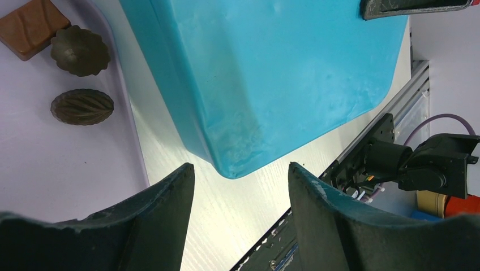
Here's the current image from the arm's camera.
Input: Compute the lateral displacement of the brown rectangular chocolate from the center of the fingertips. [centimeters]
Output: Left: 11.6 cm
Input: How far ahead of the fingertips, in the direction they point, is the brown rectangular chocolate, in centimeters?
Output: 5.4 cm
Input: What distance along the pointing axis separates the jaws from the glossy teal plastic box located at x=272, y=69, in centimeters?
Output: 4.3 cm
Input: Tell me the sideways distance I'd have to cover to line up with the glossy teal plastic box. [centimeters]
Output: Right: 1.9 cm
